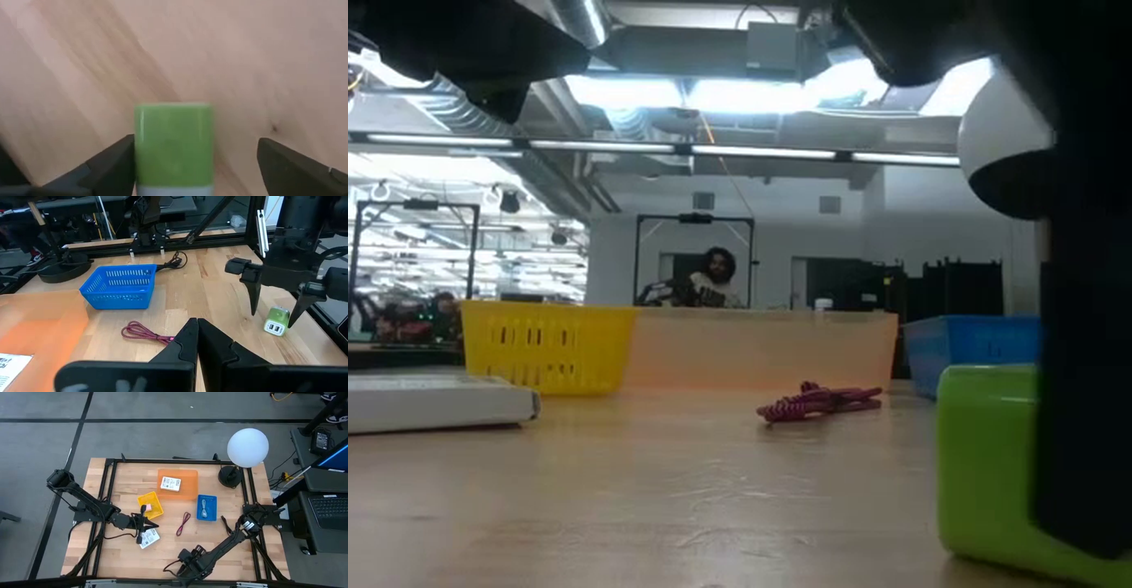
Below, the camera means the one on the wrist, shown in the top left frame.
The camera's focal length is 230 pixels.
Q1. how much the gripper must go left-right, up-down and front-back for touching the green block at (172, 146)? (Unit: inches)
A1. 0.5 inches left, 0.5 inches up, 0.9 inches back

